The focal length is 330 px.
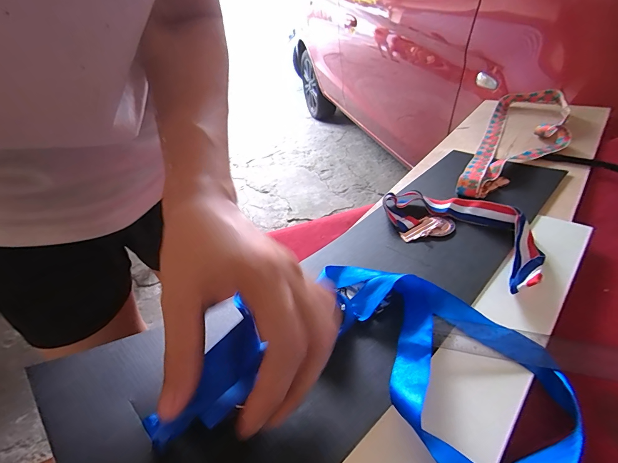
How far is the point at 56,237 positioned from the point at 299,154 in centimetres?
198.9

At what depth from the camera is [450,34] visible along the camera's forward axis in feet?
3.903

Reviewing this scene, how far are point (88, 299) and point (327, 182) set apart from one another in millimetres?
1554

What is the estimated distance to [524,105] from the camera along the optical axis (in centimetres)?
63.0

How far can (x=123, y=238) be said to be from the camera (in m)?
0.430

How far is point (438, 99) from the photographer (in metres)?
1.529

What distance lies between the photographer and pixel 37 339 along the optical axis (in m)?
0.423

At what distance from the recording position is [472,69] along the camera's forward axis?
92.0 cm

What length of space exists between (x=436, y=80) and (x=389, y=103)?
0.467 meters

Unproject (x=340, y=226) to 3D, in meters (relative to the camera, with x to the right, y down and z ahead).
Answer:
(0.038, -0.006, 0.408)

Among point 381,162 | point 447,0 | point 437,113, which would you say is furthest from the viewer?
point 381,162

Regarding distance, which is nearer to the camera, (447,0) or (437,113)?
(447,0)

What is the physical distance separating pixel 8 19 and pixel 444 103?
5.148 feet

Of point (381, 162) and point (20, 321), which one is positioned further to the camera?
point (381, 162)

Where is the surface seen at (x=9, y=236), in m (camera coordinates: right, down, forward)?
(-0.328, 0.006, 0.364)

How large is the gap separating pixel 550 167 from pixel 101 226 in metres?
0.588

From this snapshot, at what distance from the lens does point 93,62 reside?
21.2 cm

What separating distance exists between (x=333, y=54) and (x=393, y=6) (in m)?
0.532

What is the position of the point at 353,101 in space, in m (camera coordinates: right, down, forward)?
(0.238, -0.689, 1.764)

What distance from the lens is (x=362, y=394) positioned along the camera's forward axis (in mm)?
228

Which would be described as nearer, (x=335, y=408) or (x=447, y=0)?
(x=335, y=408)

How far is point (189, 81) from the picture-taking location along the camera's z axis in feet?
1.013

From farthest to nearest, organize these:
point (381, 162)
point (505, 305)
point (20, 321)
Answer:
1. point (381, 162)
2. point (20, 321)
3. point (505, 305)
